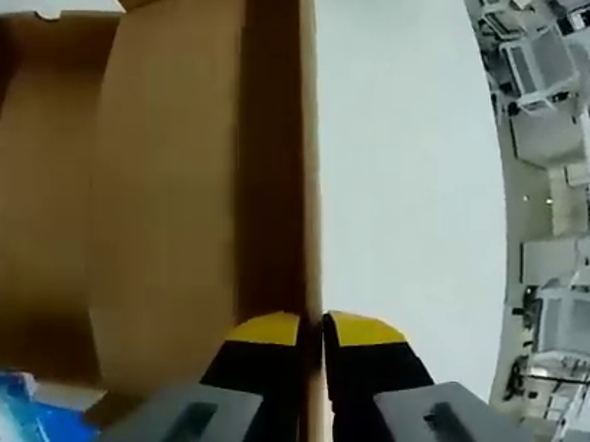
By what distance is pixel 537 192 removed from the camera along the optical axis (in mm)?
2416

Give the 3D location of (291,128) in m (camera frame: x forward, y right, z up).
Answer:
(0.149, -0.002, 0.047)

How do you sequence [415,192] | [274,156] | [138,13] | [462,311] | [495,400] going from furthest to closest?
[495,400], [462,311], [415,192], [138,13], [274,156]

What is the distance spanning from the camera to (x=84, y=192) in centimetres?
22.9

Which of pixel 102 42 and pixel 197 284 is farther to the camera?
pixel 102 42

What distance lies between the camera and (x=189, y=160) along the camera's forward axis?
158 mm

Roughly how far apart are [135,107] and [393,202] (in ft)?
1.127

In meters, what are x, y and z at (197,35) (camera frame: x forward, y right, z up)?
(0.163, -0.065, 0.118)

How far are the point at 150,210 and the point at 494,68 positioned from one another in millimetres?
2574

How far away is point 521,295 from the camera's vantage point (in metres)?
2.149

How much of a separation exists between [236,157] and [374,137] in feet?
0.959

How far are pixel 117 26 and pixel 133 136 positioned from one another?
0.379 ft

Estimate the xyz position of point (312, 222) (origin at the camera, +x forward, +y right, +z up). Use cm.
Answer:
(11.9, 0.7, -0.1)

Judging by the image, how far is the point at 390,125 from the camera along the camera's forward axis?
41.2 cm

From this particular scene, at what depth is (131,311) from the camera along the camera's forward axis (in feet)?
0.528

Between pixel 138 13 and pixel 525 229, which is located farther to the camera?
pixel 525 229

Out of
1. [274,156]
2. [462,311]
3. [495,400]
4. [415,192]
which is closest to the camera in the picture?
[274,156]

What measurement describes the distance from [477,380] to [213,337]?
66.2 cm

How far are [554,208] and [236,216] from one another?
402.5cm

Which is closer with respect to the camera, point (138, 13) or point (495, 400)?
point (138, 13)

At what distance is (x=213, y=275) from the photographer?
15.3 centimetres

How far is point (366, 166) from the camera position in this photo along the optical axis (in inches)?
15.27

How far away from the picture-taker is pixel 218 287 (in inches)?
5.99
